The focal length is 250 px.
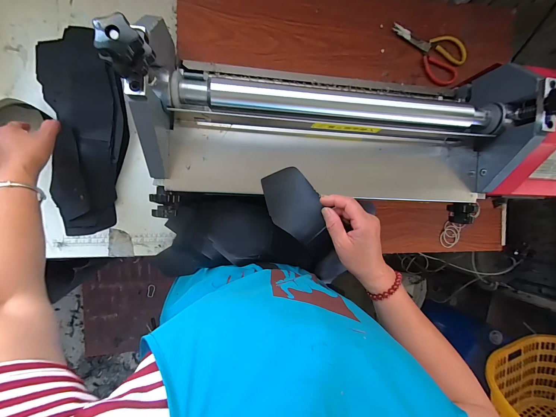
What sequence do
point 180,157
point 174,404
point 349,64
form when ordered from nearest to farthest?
point 174,404 → point 180,157 → point 349,64

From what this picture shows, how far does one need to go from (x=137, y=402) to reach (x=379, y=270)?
290 mm

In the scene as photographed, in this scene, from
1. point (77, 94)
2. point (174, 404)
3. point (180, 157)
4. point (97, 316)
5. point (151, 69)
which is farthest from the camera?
point (97, 316)

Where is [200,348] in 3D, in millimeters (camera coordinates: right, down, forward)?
(-58, 104, 188)

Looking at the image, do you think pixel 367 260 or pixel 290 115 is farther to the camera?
pixel 290 115

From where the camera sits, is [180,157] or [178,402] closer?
[178,402]

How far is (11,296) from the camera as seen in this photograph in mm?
265

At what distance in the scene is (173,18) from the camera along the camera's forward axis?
534 mm

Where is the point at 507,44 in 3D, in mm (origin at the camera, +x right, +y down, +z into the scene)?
(575, -412, 635)

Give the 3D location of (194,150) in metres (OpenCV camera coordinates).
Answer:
(-0.120, -0.083, 0.364)

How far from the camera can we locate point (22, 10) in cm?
48.9

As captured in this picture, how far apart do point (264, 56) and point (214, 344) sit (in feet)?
1.891

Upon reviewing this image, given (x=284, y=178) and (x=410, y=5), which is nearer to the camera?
(x=284, y=178)

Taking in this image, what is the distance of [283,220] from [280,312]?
17.0 cm

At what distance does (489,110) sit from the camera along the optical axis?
1.275ft

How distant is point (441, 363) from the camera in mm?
315

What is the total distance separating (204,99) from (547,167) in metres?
0.602

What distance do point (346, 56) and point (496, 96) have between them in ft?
1.065

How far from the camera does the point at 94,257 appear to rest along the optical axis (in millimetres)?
525

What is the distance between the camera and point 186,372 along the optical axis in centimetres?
17.0

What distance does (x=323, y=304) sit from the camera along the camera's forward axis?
0.276m

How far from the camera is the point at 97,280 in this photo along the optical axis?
118.4cm

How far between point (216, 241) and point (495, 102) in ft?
1.704
